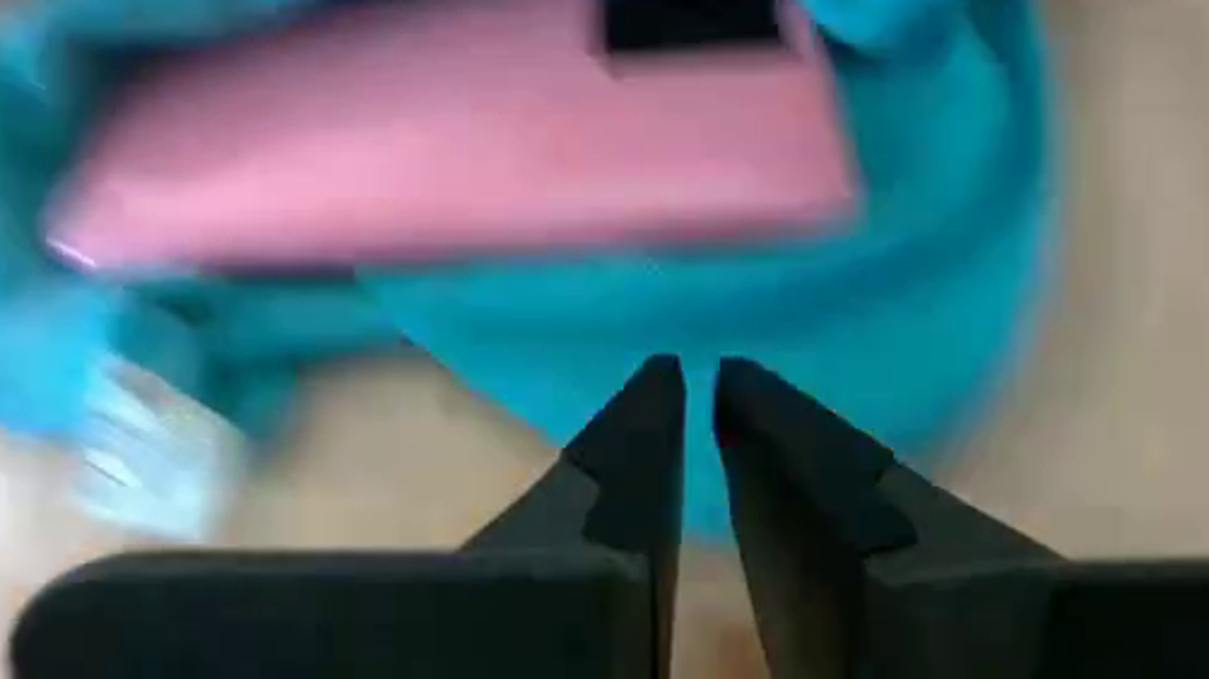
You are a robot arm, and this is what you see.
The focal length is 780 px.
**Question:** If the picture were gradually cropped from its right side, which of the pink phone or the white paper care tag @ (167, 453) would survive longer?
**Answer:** the white paper care tag

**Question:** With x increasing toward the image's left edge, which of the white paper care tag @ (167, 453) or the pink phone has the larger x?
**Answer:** the white paper care tag

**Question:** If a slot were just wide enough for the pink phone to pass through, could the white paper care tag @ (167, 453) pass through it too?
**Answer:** yes

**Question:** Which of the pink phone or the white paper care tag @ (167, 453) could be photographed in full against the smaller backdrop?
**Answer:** the white paper care tag

